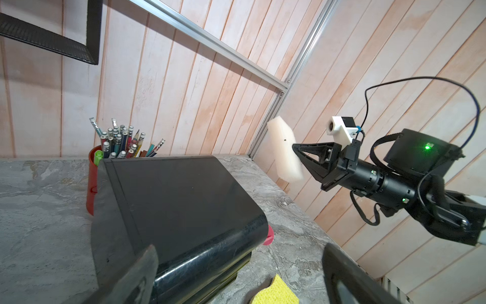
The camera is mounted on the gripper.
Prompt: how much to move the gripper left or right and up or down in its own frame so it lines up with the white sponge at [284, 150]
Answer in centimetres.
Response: 8.2cm right, then 4.1cm down

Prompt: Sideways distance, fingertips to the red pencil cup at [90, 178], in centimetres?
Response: 26.5cm left

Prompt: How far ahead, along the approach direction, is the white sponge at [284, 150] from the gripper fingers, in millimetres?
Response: 212mm

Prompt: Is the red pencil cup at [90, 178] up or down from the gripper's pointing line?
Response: down

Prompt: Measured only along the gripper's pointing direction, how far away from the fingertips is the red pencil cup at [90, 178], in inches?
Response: 7.6in

